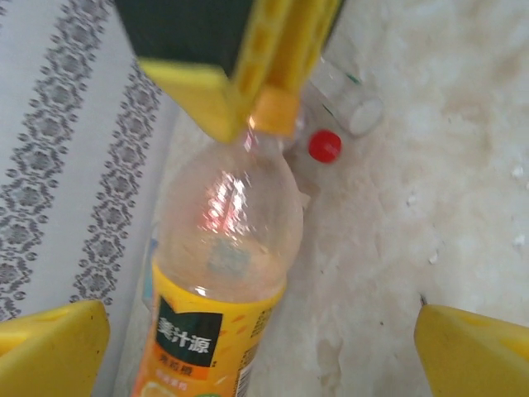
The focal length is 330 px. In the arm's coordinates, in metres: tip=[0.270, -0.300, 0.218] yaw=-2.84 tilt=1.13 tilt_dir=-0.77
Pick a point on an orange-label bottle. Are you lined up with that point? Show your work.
Orange-label bottle: pixel (201, 347)
Spot straight below the gripper: (467, 345)
Gap right in the image ~ -0.046 m
Gap up in the image ~ -0.006 m
Image right, in the arm's axes = (cos(yaw), sin(yaw)) = (cos(-2.84), sin(-2.84)) = (-0.955, -0.297)
Image up, in the arm's axes = (-sin(yaw), cos(yaw)) = (0.297, -0.955)
Move = gap right * image right + gap up * image up = -0.046 * (-0.955, -0.297) + (-0.006) * (0.297, -0.955) = (0.042, 0.019) m
Goal = tip + move = (0.270, -0.300) + (0.042, 0.019) = (0.312, -0.281) m
Length of the move = sqrt(0.042**2 + 0.019**2) = 0.046 m
Lined up (within 0.02 m)? 0.046 >= 0.02, so no
